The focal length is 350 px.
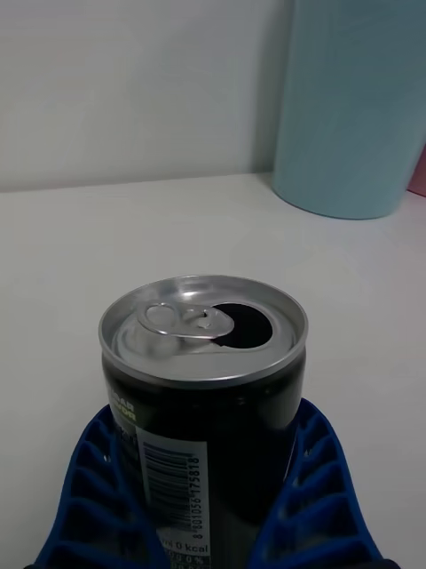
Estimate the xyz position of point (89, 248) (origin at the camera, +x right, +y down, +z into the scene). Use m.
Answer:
(-0.107, -0.033, 0.303)

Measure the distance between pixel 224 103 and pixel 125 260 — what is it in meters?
0.235

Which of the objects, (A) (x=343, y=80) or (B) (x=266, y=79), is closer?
(A) (x=343, y=80)

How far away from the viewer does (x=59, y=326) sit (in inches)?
8.91

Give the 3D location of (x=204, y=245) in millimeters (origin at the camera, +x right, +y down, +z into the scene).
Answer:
(-6, -36, 312)

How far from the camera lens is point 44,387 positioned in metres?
0.189

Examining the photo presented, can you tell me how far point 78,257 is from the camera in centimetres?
29.2

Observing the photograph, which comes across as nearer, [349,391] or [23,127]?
[349,391]

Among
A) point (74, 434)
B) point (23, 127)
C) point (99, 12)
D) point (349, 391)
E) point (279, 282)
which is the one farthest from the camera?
point (23, 127)

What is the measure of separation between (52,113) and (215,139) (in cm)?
18.1

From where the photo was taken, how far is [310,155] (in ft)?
1.123

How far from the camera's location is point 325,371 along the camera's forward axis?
20.2 cm

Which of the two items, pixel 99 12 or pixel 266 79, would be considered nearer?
pixel 99 12

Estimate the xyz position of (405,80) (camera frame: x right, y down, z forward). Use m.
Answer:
(0.158, -0.168, 0.282)

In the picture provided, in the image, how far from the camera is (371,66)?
0.279 meters

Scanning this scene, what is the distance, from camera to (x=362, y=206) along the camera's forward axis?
0.352 m

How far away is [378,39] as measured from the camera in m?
0.268

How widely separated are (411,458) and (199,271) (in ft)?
0.598

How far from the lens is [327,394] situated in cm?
19.0

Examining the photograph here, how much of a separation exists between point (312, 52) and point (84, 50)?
0.217 meters

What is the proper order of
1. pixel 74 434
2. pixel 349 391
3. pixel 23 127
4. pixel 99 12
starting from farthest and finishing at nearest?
pixel 23 127 → pixel 99 12 → pixel 349 391 → pixel 74 434

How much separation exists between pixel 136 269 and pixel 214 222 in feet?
0.341

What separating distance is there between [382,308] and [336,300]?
0.032 meters
